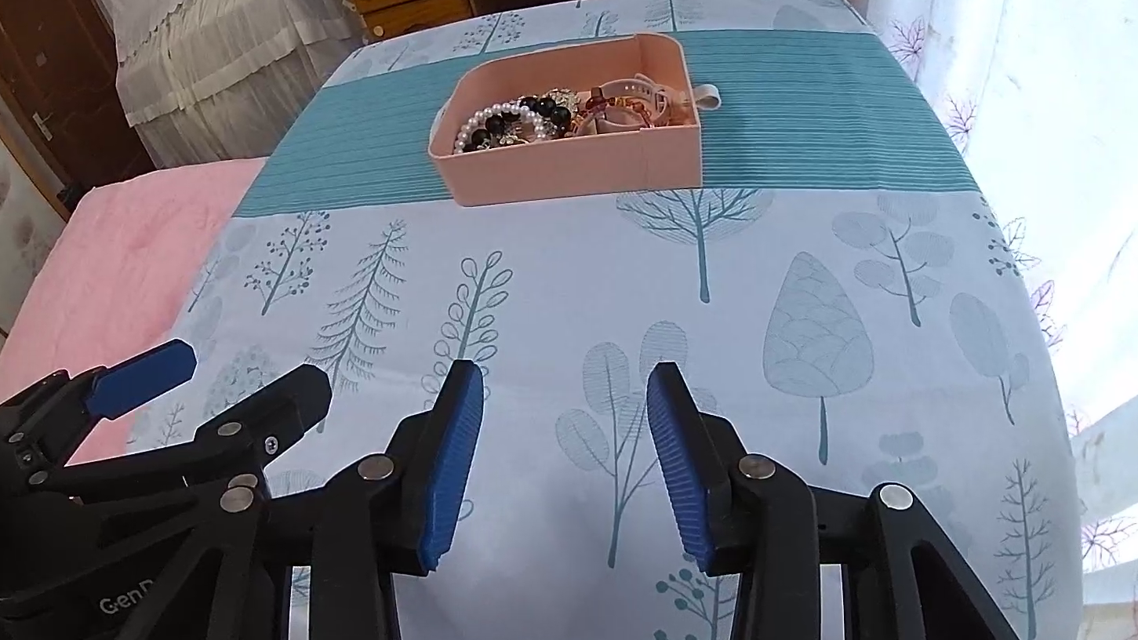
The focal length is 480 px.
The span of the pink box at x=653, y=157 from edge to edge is 19 centimetres.
